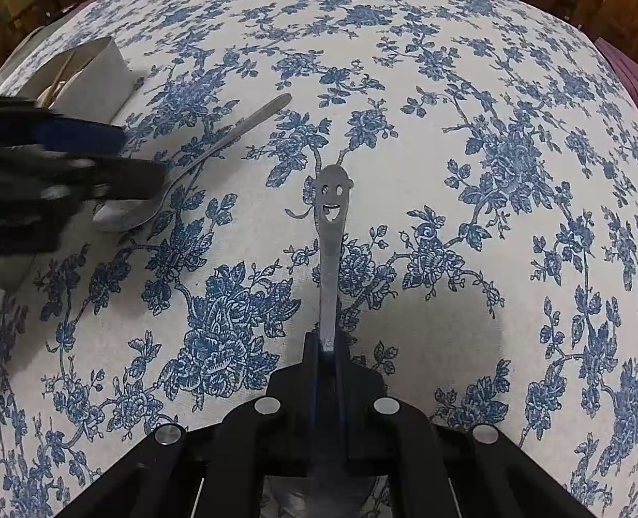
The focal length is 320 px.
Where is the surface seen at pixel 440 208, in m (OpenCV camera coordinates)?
(0.061, -0.026, 0.153)

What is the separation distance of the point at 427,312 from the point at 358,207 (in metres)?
0.061

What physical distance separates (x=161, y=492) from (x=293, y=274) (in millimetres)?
105

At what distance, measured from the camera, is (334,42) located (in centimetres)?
21.9

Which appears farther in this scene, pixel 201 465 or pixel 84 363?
pixel 84 363

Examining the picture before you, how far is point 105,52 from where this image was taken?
6.30 inches

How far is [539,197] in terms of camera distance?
155 mm

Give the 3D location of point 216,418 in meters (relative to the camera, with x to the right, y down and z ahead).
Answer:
(-0.044, 0.067, 0.117)

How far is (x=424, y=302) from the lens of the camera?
134 mm

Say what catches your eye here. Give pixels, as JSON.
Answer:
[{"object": "smiley-handled metal spoon", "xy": [329, 226]}]

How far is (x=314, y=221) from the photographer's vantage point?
15.2 centimetres

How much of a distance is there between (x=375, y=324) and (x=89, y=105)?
24.1cm

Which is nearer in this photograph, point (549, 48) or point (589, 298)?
point (589, 298)

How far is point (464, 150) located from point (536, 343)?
0.116 meters

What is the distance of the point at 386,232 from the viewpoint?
0.485 feet

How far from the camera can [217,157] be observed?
17.1cm

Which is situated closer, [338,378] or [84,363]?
[338,378]

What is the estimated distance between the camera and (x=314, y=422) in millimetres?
77
